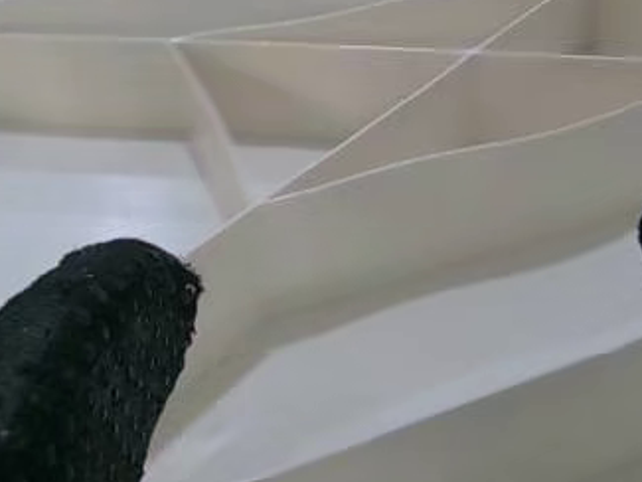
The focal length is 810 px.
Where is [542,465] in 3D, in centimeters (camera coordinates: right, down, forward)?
(4.1, 4.2, 14.9)

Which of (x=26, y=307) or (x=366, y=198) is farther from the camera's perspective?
(x=366, y=198)

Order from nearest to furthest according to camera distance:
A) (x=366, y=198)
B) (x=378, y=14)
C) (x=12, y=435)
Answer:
(x=12, y=435)
(x=366, y=198)
(x=378, y=14)

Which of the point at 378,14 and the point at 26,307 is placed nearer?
the point at 26,307

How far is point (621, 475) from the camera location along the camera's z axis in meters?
0.154

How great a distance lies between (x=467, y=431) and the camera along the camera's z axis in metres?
0.140

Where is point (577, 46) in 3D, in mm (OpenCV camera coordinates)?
(92, -70, 280)

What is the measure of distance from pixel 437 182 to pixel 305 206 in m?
0.032

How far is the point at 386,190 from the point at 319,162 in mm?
21

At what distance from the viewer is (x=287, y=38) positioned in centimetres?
25.5

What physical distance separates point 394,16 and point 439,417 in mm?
174

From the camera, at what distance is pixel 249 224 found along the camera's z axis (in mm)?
171

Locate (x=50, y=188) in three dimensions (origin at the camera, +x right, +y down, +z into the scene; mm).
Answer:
(-77, -15, 235)

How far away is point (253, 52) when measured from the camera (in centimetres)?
23.4

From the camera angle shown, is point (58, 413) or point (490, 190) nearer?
point (58, 413)

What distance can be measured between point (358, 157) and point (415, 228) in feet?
0.094

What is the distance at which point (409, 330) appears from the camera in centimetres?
18.1

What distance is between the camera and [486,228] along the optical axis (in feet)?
0.632

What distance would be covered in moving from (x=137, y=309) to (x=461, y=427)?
7.3cm

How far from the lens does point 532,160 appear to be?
0.187 metres

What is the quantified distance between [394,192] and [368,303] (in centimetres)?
2.7

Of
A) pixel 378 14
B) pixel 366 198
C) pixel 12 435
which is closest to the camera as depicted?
pixel 12 435

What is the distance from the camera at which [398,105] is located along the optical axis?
8.27 inches
